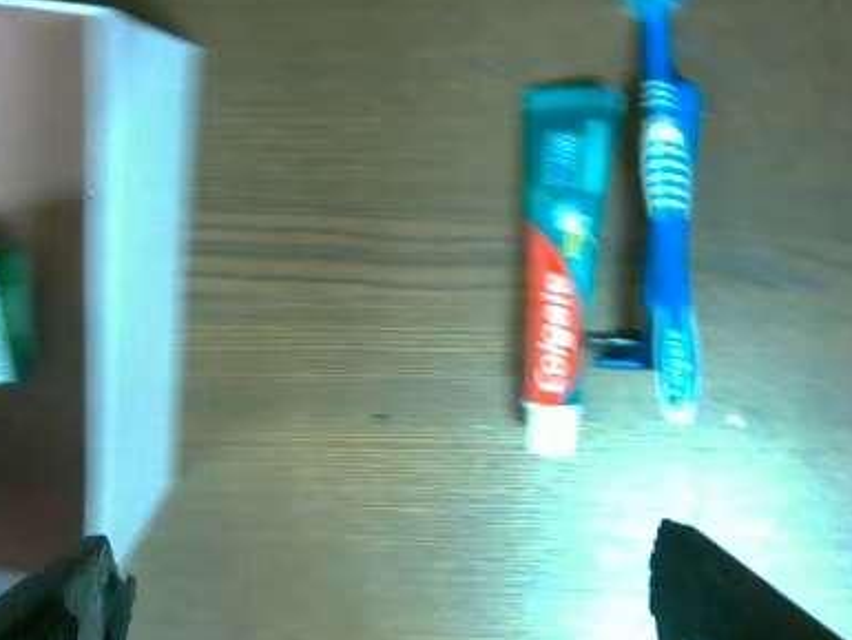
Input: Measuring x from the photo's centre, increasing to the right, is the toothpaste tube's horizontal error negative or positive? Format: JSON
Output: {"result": "positive"}
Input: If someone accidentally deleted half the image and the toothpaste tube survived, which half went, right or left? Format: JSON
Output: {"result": "left"}
